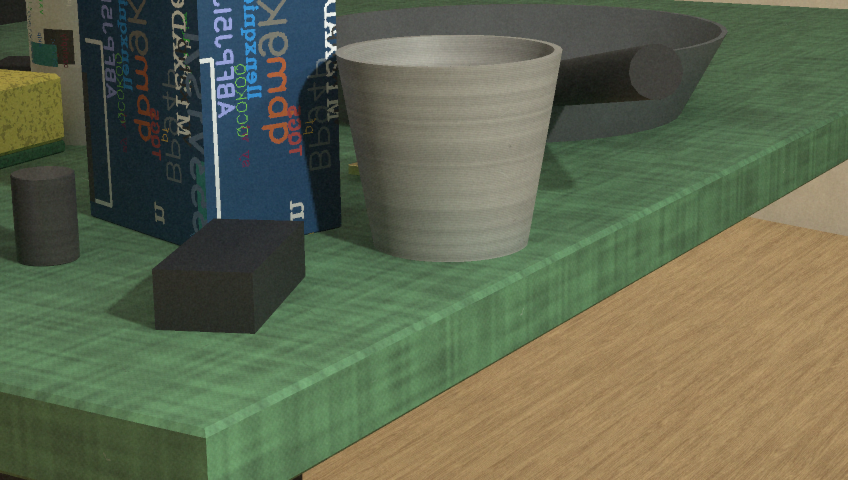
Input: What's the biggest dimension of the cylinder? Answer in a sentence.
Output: The object referred to as the cylinder is roughly 38mm long.
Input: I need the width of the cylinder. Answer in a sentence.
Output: The physical width of the cylinder comes out to 23mm.
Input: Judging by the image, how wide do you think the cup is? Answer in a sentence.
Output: The cup is approximately 72mm in width.
